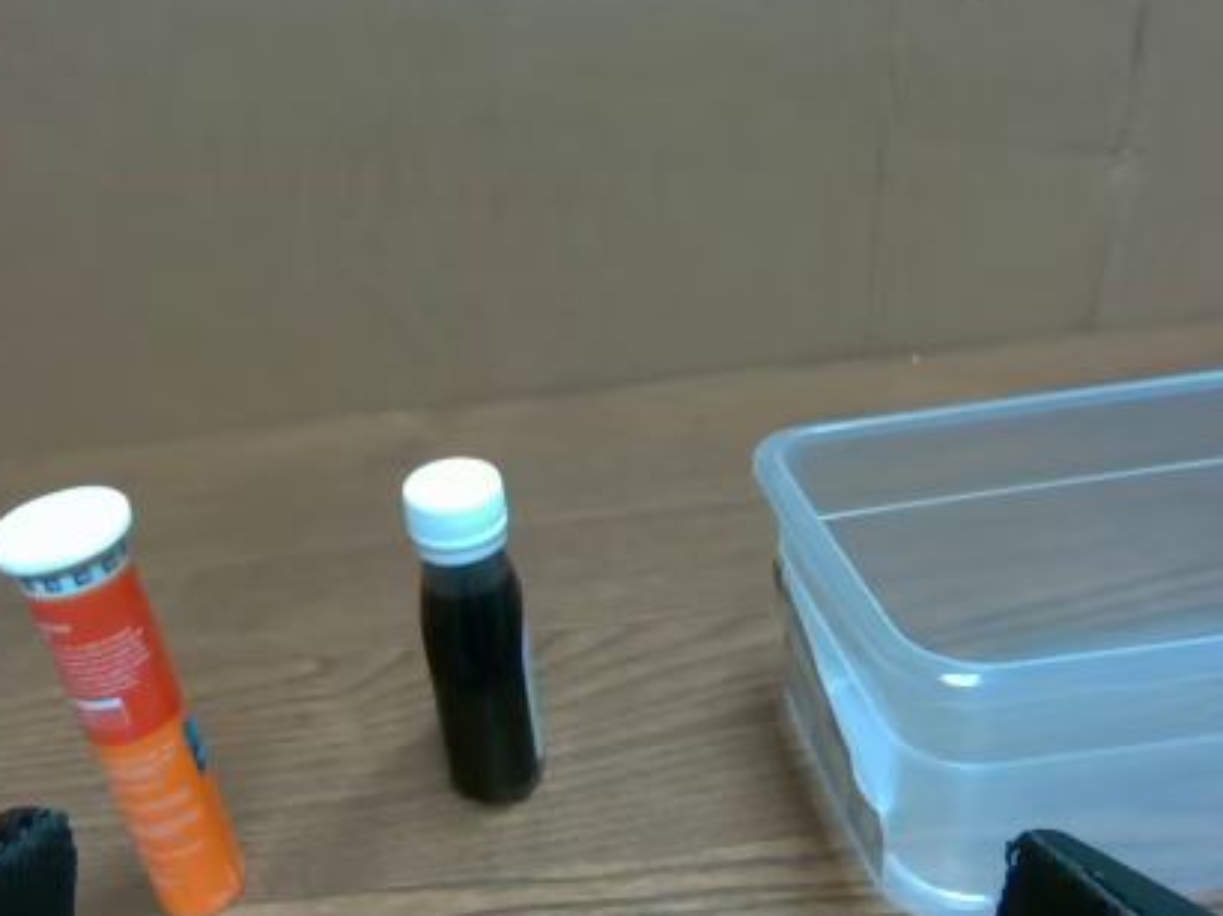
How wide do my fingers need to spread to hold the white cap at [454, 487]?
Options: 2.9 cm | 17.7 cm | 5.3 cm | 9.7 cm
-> 2.9 cm
